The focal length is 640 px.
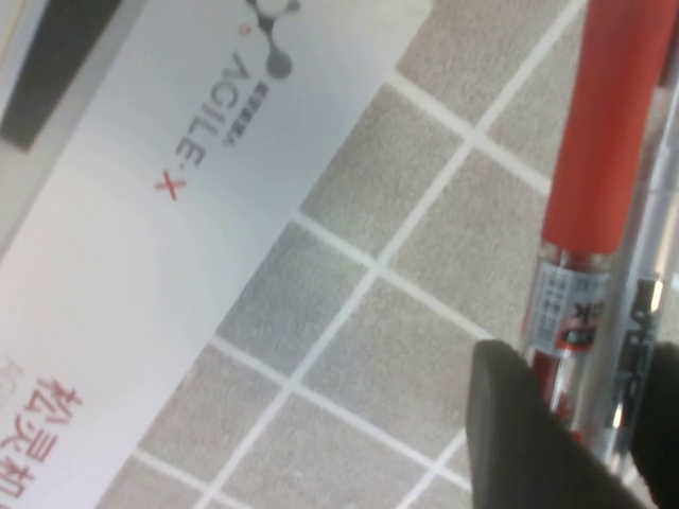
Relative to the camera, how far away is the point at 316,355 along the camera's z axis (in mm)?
169

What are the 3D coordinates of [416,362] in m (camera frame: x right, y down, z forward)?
(0.023, 0.027, 0.172)

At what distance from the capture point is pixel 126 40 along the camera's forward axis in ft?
0.47

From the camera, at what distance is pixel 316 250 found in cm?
15.9

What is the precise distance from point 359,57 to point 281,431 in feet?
0.33

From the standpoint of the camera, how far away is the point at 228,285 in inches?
6.33

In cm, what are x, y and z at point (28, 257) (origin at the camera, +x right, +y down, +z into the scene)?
(-7.3, -0.1, 15.5)

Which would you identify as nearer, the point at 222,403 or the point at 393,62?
the point at 393,62

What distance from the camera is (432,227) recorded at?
0.16 m

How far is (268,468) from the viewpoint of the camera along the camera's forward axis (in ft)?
0.59

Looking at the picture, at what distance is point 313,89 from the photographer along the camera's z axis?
0.483 ft

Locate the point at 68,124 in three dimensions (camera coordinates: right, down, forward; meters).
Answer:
(-0.059, -0.031, 0.146)

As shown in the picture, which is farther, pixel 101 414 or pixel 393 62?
pixel 101 414

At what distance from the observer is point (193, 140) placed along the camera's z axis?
0.15m

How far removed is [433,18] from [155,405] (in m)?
0.12

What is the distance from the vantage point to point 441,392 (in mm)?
175

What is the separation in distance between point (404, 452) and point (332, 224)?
0.229ft

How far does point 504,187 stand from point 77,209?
0.10 metres

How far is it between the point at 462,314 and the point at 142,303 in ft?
0.27
